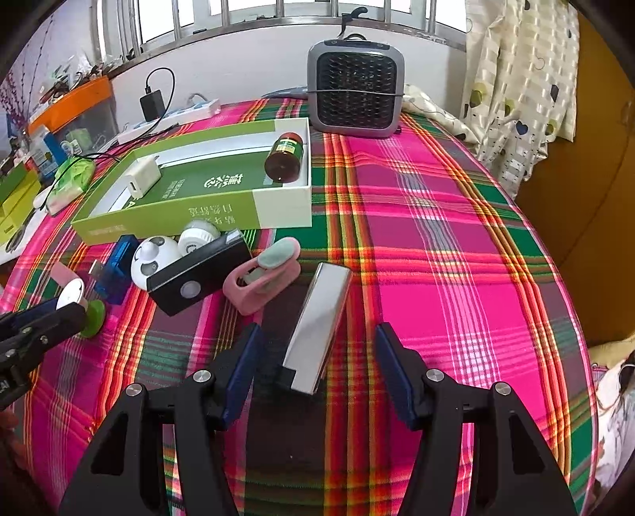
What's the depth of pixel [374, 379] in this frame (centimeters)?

~10.9 cm.

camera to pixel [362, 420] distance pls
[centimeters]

~9.7 cm.

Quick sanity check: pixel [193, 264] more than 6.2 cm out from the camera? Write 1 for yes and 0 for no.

1

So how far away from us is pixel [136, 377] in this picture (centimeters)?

~10.4 cm.

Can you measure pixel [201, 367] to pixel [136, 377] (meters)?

~0.046 m.

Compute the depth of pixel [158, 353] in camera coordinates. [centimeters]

~11.5 cm.

